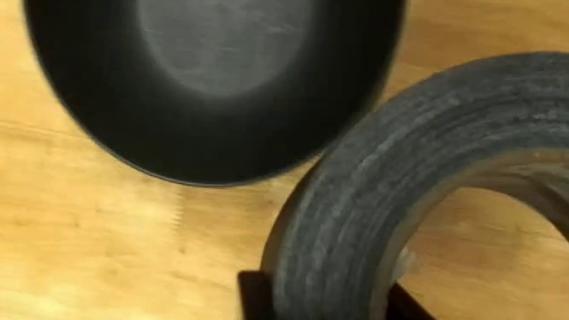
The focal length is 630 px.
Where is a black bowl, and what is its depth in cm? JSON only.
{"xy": [214, 24], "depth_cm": 33.7}
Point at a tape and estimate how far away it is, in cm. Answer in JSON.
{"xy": [560, 128], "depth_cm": 14.0}
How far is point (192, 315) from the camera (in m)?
0.402
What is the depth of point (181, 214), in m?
0.381
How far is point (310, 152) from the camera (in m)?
0.289
